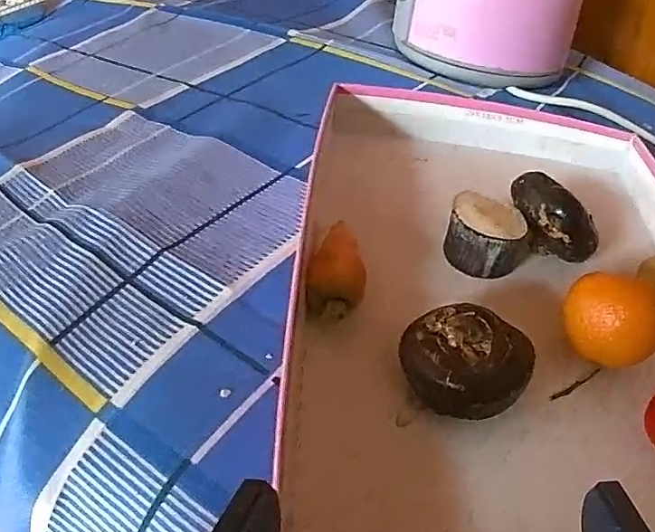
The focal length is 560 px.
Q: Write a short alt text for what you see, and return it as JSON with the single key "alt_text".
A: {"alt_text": "A shallow pink-edged box holding an orange, a carrot-like piece and several dark-skinned vegetables, on a patterned cloth"}
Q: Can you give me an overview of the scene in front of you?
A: A shallow box with a pale inside and a pink rim sits on a blue checked cloth, holding a few pieces of produce, including a bright orange fruit, a stubby orange carrot-like piece and some dark brown items. Behind the box is the lower part of a pink object with a grey base, and a white cord runs nearby. The dark tips of my gripper show at the bottom edge.
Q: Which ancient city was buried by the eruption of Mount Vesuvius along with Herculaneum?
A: Pompeii was buried along with Herculaneum when Vesuvius erupted in AD 79.
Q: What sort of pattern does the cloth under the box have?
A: It has a plaid pattern of blue and greyish blocks crossed by white, yellow and dark lines, with some striped patches.
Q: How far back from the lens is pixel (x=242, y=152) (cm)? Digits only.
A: 30.1
